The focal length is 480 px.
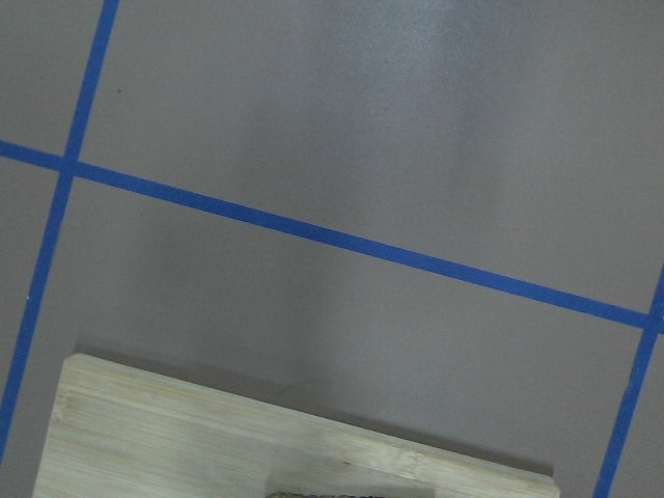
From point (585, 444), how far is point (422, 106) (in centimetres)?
24.8

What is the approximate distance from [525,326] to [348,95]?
0.19 metres

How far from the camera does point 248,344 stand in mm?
320

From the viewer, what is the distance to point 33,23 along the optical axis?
31.6cm

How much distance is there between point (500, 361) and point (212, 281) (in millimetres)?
198

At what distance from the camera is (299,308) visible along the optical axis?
31.8 cm

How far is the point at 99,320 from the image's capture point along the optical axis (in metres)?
0.32

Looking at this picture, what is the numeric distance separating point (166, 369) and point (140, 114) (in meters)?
0.17

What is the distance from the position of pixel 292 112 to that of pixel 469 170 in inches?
4.79

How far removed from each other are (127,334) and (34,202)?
4.24 inches

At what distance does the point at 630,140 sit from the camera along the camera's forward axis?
30.9cm

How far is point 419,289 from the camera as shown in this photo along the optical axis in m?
0.32

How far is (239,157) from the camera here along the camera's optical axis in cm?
31.5

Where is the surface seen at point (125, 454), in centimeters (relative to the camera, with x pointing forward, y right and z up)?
(30.7, -13.3, -13.3)

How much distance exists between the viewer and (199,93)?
31.5 centimetres

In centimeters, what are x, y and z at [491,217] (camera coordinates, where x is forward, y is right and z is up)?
(31.3, 10.3, 2.0)

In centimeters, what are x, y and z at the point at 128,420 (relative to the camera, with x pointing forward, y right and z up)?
(30.6, -13.1, -11.1)

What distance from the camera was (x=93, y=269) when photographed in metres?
0.32
